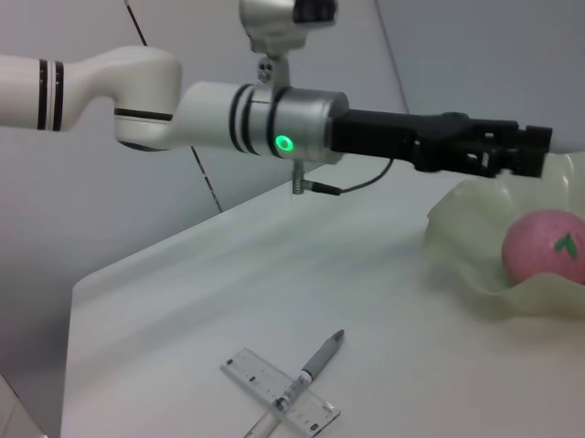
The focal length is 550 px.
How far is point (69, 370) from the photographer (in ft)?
1.927

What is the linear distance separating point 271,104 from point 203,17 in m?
0.453

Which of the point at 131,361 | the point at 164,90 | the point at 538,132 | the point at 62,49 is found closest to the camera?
the point at 538,132

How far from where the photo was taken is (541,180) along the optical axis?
0.518 m

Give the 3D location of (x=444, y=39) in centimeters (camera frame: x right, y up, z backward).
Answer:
(19.9, 24.7, -76.1)

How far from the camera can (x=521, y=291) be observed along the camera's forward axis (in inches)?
14.78

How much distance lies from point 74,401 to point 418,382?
1.087 ft

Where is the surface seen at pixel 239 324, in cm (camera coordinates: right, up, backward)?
(-5.9, -10.4, -55.2)

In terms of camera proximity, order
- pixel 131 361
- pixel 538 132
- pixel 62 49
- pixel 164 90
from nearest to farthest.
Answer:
pixel 538 132 < pixel 164 90 < pixel 131 361 < pixel 62 49

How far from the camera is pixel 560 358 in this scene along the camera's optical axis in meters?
0.371

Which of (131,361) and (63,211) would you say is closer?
(131,361)

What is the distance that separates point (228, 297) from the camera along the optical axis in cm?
61.4

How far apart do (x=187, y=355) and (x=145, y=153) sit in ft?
1.336

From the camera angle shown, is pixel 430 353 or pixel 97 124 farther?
pixel 97 124

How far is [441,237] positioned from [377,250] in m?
0.127

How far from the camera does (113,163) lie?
82.9cm

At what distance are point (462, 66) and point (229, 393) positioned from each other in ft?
1.757

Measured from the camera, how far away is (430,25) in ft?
2.547

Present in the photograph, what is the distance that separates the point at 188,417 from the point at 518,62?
0.527 meters

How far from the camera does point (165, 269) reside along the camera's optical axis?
0.749m

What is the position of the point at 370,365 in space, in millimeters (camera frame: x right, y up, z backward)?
(55, -112, -429)

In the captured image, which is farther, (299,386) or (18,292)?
(18,292)

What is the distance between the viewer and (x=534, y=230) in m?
0.413
